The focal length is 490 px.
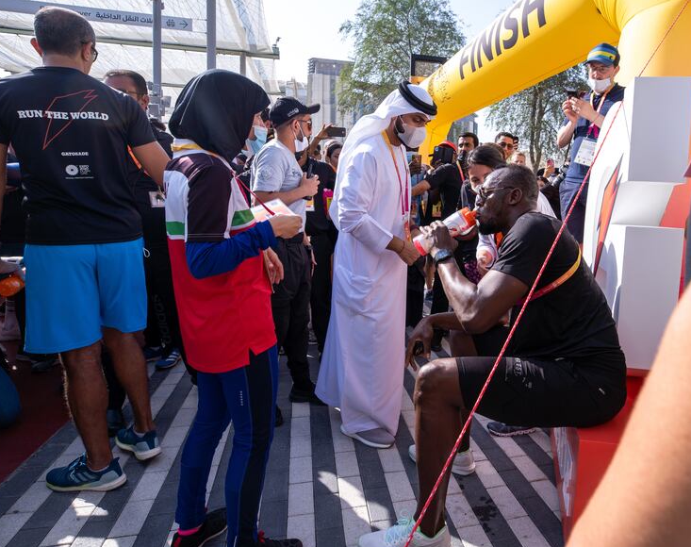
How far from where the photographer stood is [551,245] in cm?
188

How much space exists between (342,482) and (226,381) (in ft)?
3.60

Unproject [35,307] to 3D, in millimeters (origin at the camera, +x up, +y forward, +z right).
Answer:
(-161, 2232, -1449)

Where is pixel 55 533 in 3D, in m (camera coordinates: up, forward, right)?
(-1.14, 2.12, -1.28)

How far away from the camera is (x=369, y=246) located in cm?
282

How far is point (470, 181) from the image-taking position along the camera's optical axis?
3.97m

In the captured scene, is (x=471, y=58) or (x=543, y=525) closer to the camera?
(x=543, y=525)

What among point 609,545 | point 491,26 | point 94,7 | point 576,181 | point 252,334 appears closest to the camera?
point 609,545

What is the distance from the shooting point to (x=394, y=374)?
296 cm

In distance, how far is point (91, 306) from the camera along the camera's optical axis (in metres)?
2.30

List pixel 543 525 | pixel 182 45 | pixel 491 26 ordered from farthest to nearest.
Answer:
pixel 182 45
pixel 491 26
pixel 543 525

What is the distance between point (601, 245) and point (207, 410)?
203 centimetres

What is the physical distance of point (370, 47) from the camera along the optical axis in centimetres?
2249

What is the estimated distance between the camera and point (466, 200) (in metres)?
4.41

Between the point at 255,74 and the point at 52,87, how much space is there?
1275cm

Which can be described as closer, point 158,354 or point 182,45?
point 158,354

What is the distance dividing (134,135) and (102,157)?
229 millimetres

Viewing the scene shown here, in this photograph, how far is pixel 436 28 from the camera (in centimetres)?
2224

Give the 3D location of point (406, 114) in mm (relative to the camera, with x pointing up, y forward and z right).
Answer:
(941, 2874, 362)

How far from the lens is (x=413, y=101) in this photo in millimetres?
2823

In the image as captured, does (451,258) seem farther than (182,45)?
No

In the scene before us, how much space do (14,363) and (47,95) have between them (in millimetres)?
2806

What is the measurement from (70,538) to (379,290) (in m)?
1.92
